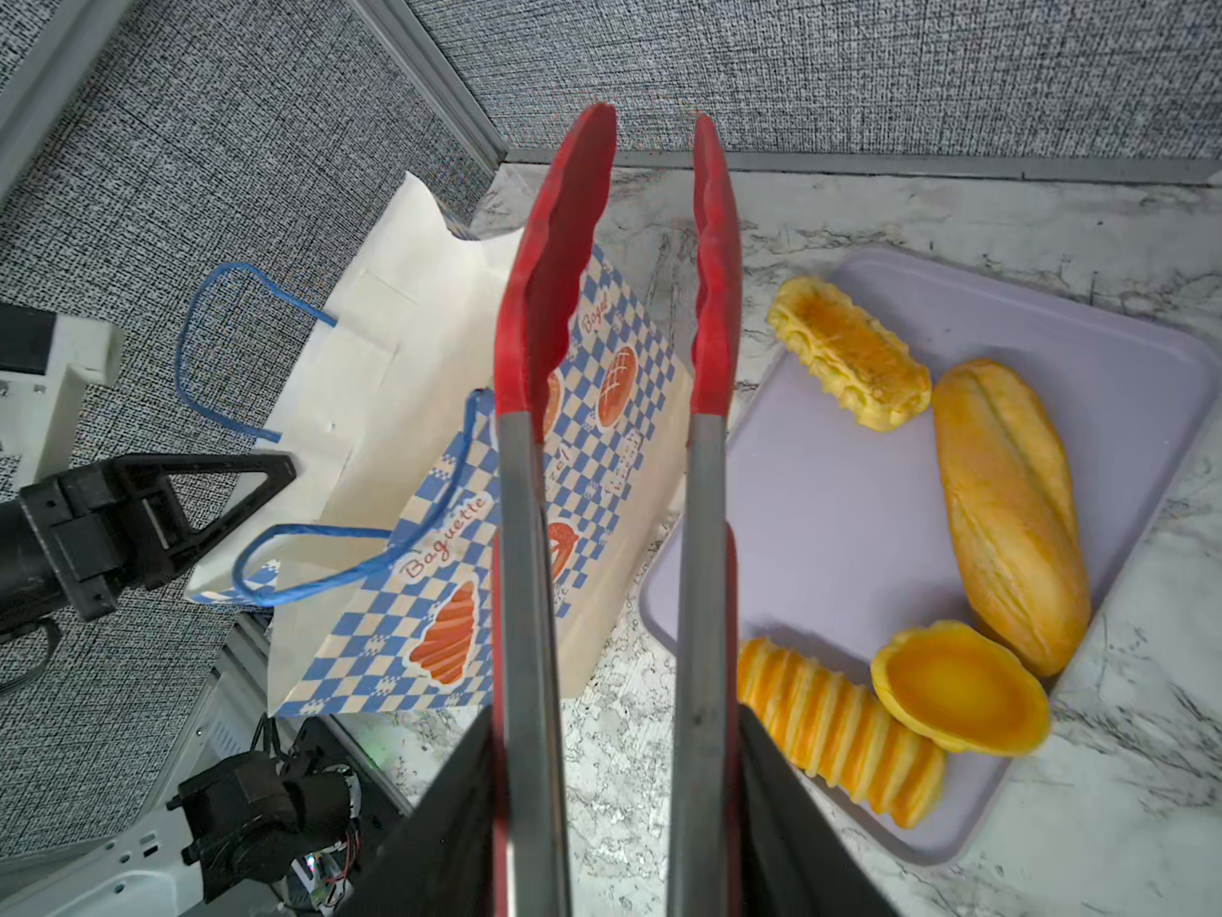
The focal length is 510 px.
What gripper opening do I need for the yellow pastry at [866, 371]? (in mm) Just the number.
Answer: 66
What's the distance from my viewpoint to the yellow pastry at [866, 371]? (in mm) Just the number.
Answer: 399
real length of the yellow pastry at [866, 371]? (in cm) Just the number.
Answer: 14.4
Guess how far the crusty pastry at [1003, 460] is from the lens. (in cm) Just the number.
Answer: 33.1
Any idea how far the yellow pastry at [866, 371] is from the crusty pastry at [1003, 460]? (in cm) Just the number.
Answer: 10.8
